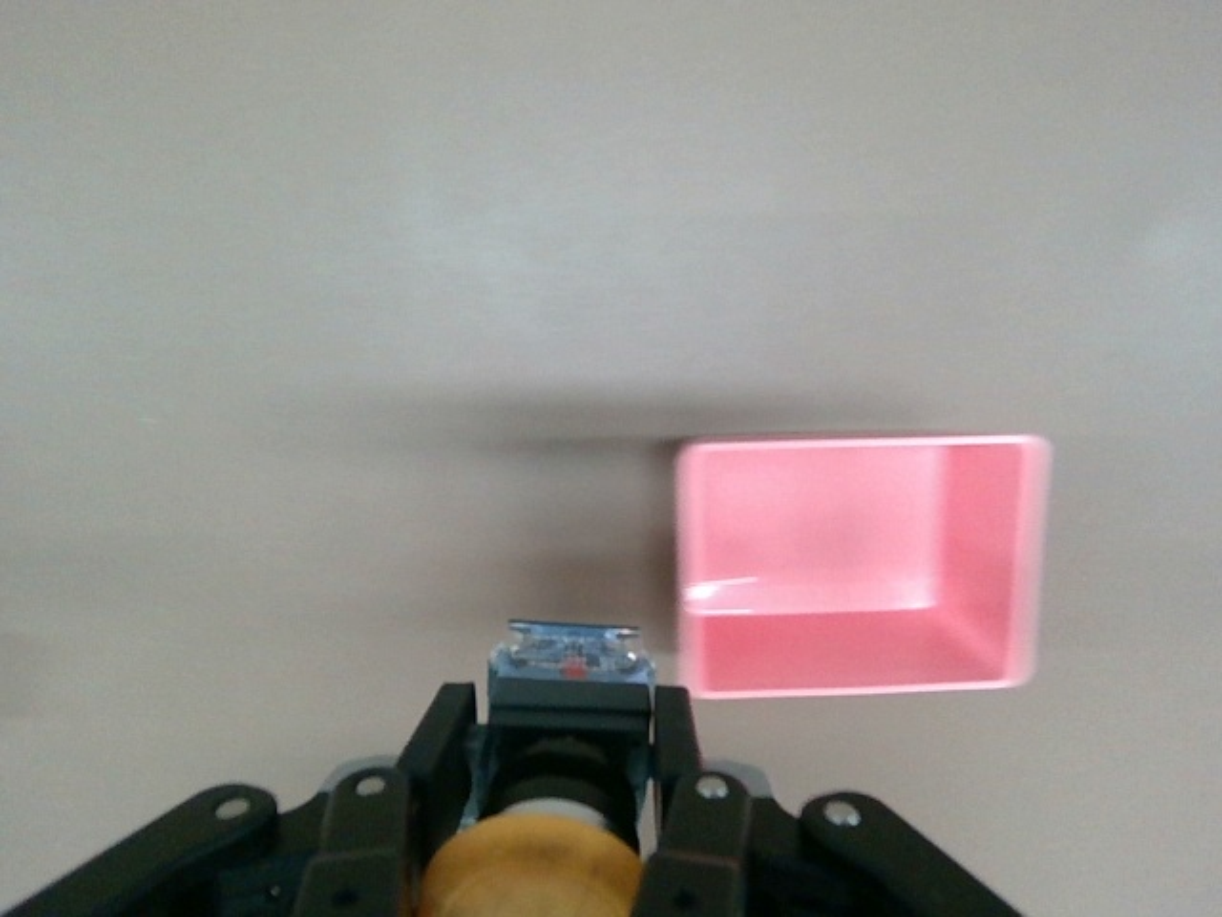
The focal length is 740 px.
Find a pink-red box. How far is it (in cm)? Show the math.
Location: (860, 652)
Endpoints: (860, 440), (865, 692)
Size in the image = sqrt((865 - 860)^2 + (692 - 440)^2) = 252 px
Actual size: about 12.0 cm
Depth = focal length * actual size / size in the image = 740 * 12.0 / 252 = 35.2 cm
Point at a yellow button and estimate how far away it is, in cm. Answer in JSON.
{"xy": [531, 866], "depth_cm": 10.5}
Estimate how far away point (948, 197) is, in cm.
34.4
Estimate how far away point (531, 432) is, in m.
0.359
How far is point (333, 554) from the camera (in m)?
0.367
